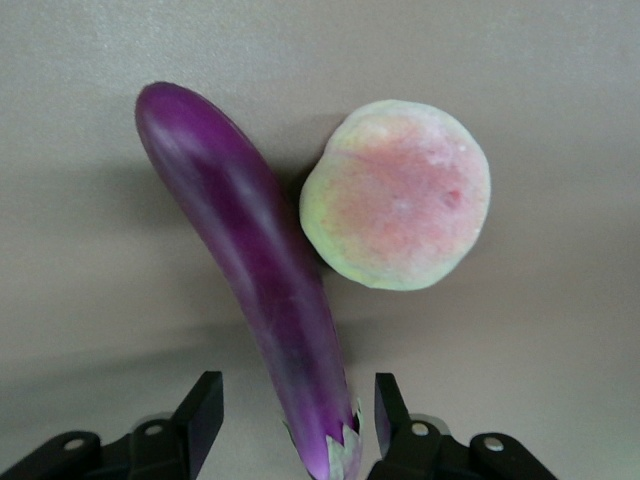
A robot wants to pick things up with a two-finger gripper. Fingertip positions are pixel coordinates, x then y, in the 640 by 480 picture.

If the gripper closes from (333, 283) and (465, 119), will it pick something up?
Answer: Yes

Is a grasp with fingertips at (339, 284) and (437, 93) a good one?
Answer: Yes

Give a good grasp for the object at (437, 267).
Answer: [[345, 287], [439, 92]]

